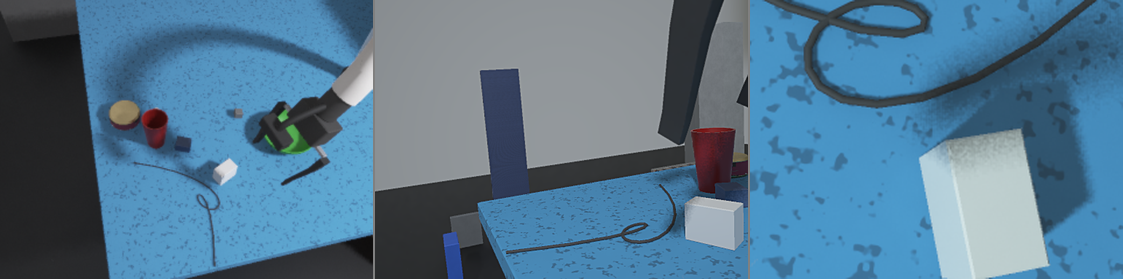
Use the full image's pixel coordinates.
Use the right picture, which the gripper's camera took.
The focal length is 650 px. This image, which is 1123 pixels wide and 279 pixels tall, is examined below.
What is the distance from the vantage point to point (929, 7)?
0.961 feet

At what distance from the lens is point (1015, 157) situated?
24.4cm

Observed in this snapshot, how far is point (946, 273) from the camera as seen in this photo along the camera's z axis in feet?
0.864

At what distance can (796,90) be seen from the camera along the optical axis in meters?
0.270

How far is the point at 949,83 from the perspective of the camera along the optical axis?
286mm

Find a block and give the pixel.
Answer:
[983,207]

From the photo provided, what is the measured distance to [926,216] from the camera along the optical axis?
275 millimetres
